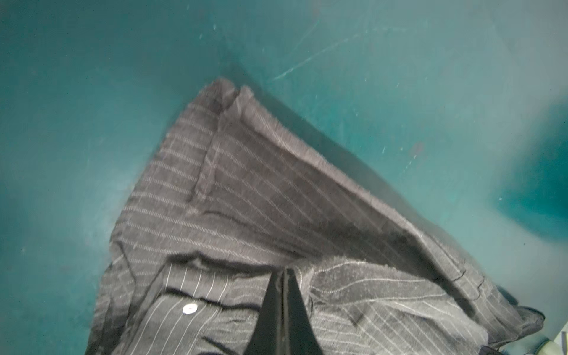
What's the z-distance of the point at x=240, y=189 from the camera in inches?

6.4 in from the camera.

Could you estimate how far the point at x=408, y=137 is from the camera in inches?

Approximately 7.9 in.

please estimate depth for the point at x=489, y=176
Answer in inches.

That's 10.0 in.

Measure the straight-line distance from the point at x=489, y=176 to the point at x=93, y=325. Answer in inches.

Best guess: 17.3 in.

